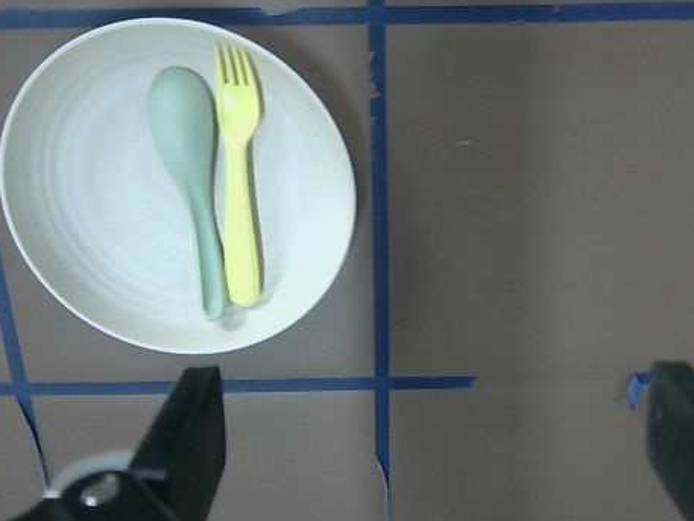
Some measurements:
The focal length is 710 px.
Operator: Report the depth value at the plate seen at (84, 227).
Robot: The range from the camera to the plate seen at (84, 227) is 16.8 inches.
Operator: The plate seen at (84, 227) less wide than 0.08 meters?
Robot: no
